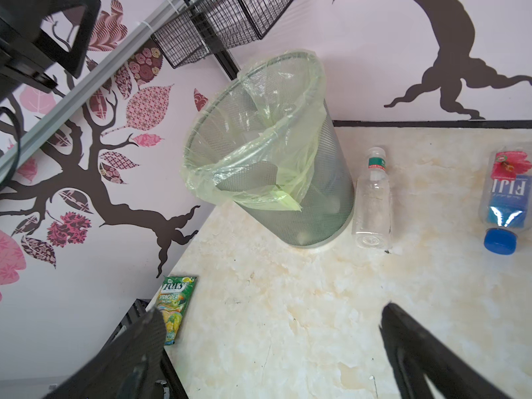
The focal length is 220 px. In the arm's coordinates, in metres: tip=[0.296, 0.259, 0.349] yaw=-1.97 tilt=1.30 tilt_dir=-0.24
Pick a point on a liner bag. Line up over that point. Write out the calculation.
Liner bag: at (295, 160)
Spot straight below the gripper: (394, 394)
Error right in the image ≈ -0.008 m
Error up in the image ≈ 0.196 m
Image right, in the arm's axes = (cos(yaw), sin(yaw)) = (cos(-1.97), sin(-1.97)) = (-0.389, -0.921)
Image up, in the arm's axes = (-sin(yaw), cos(yaw)) = (0.921, -0.389)
Move = error right × image right + error up × image up = -0.008 × (-0.389, -0.921) + 0.196 × (0.921, -0.389) = (0.184, -0.069) m
Goal = tip + move = (0.296, 0.259) + (0.184, -0.069) = (0.480, 0.190) m
Length of the move = √(0.184² + (-0.069)²) = 0.197 m
Lined up to begin with (within 0.02 m)? 0.197 ≥ 0.02, so no
